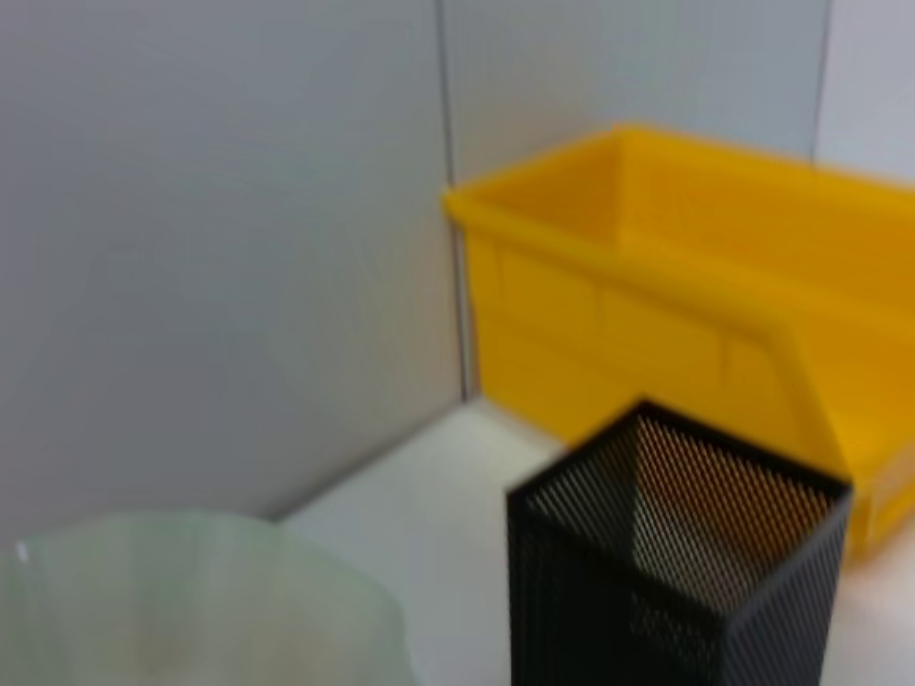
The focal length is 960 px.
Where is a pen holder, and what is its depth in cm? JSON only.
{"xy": [679, 562], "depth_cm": 33.4}
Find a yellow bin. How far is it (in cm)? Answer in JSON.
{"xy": [663, 278], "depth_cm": 38.0}
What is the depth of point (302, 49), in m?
0.38
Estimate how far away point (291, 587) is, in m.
0.34
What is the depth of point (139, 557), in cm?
36.2
